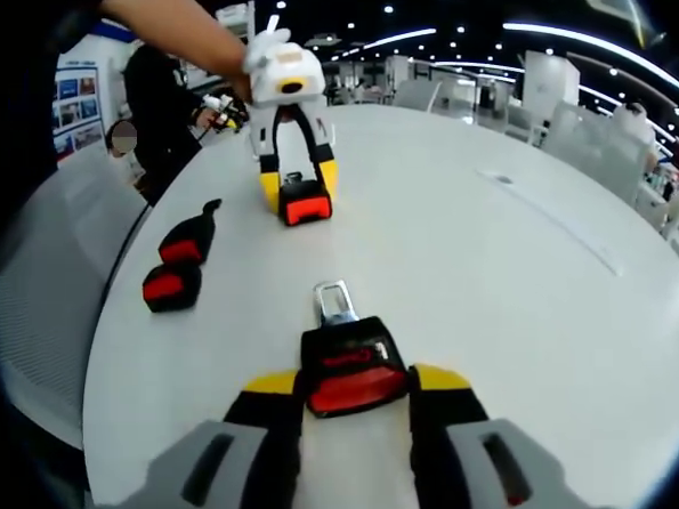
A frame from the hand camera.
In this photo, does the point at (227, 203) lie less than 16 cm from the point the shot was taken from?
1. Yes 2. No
2.
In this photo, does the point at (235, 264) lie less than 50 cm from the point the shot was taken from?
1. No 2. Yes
2.
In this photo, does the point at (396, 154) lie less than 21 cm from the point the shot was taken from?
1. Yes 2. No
2.
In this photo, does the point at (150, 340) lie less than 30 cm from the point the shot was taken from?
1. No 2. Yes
2.
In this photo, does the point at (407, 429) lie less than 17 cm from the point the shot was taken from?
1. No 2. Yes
2.
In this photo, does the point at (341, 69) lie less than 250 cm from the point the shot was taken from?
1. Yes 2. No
2.
